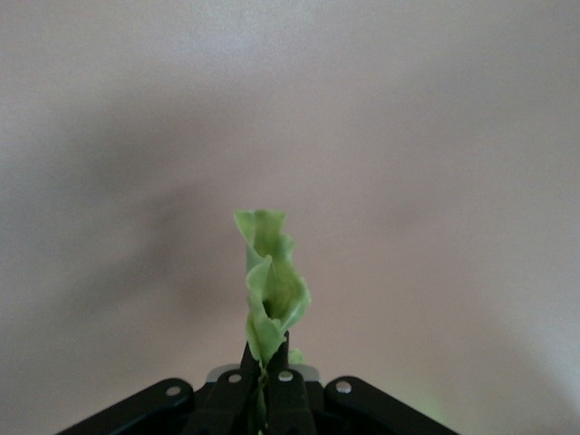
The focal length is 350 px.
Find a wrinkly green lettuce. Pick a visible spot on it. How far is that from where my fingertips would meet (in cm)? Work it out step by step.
Where the fingertips would meet: pixel (268, 346), depth ≈ 16.4 cm
Wrinkly green lettuce: pixel (278, 294), depth ≈ 14.3 cm
Forward = object depth - fingertip depth = 14.3 - 16.4 = -2.1 cm
Right of the fingertips ≈ 0.5 cm
Down from the fingertips ≈ -2.9 cm
Straight-line distance = √(forward² + right² + down²) = √((-2.1)² + 0.5² + (-2.9)²) = 3.6 cm
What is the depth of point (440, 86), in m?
0.299
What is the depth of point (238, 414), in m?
0.095
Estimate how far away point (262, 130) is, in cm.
28.2
